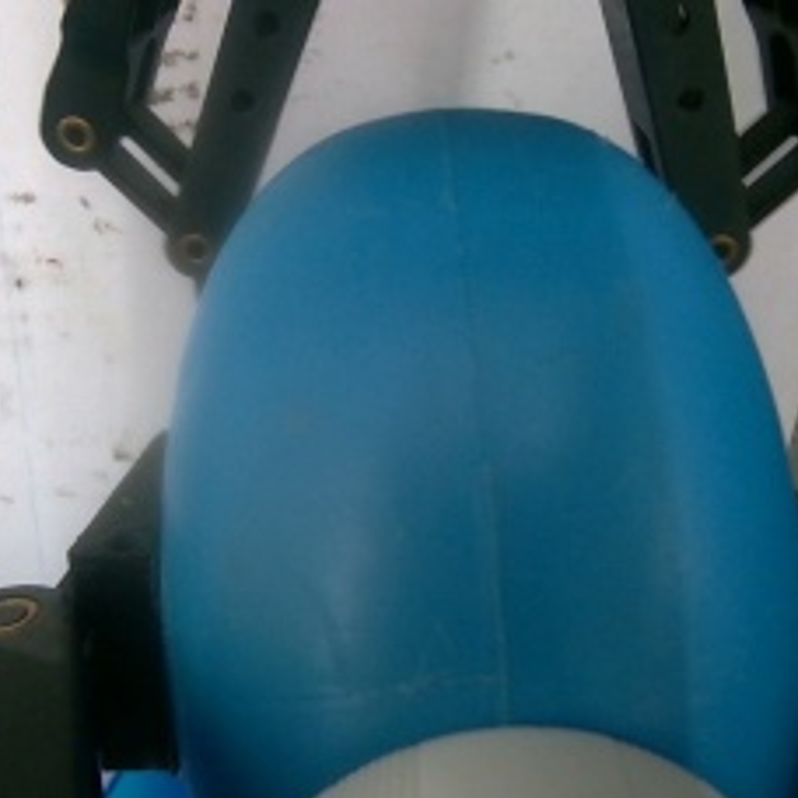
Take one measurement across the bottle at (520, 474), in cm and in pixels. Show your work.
Real span ≈ 5.8 cm
Opposite edges: (166, 474), (789, 474)
Span in pixels = 789 - 166 = 623 px
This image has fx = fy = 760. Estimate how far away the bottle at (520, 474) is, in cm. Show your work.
Distance from the camera = focal length * real span / span in pixels = 760 * 5.8 / 623 = 7.1 cm
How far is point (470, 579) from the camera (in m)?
0.063
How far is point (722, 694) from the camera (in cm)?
6.2
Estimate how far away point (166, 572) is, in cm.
7.4
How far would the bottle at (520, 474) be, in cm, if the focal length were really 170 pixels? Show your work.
Distance from the camera = focal length * real span / span in pixels = 170 * 5.8 / 623 = 1.6 cm
